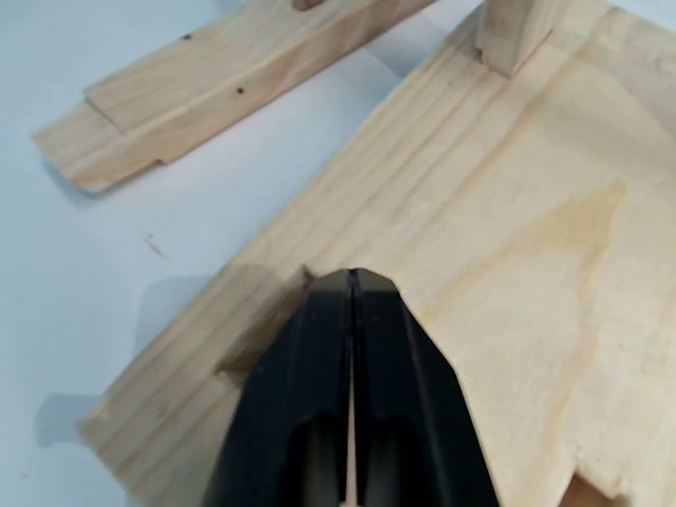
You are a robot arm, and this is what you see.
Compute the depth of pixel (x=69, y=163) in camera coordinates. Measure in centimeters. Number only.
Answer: 12.6
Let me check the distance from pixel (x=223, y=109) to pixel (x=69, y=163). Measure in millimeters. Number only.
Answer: 64
